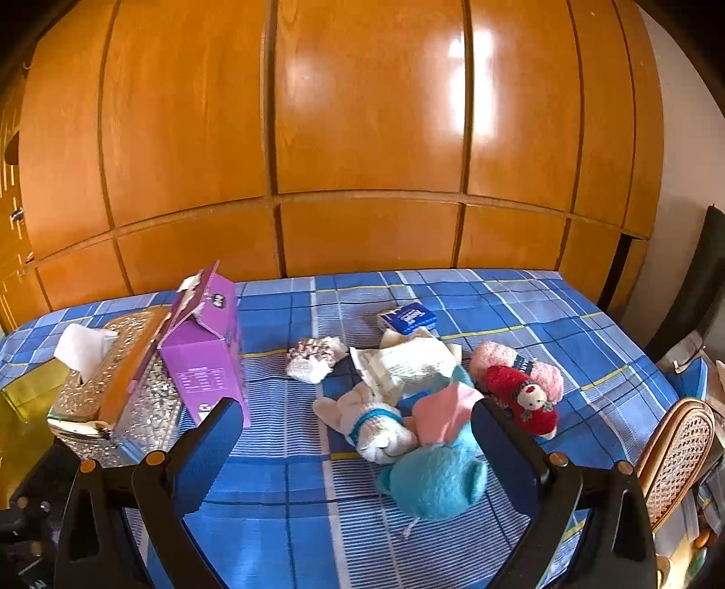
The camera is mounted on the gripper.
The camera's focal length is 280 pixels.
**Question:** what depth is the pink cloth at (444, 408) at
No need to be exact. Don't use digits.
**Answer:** Twenty-two centimetres.

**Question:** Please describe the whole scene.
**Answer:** A blue plaid cloth is spread out in front of glossy orange-brown wooden panels. A glittery tissue box and a purple carton stand on the left, while a pile of soft toys, a pale packet and a small blue pack lie towards the right. Dark gripper fingers reach in from the bottom of the view.

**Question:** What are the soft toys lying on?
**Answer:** A blue plaid cloth

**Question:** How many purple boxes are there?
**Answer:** One purple box

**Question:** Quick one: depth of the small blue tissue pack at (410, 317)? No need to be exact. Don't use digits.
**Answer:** Thirty-nine centimetres.

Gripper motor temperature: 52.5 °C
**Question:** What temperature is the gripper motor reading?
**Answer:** The gripper motor is reading 52.5 °C.

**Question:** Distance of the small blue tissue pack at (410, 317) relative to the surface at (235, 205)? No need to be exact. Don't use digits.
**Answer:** Thirty-eight centimetres.

